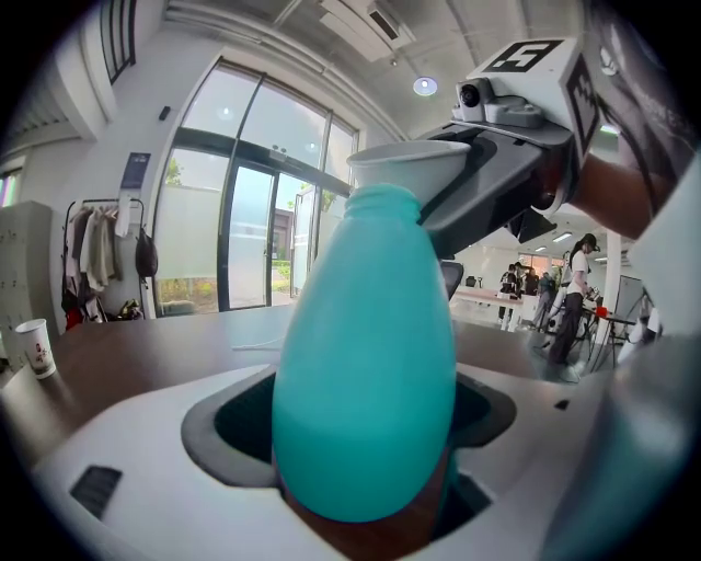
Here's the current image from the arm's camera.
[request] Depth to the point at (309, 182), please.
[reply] 2.681 metres
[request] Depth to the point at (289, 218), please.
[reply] 2.825 metres
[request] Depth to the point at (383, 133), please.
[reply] 3.448 metres
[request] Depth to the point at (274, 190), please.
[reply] 2.277 metres
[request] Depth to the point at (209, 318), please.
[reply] 0.401 metres
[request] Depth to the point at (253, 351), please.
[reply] 0.289 metres
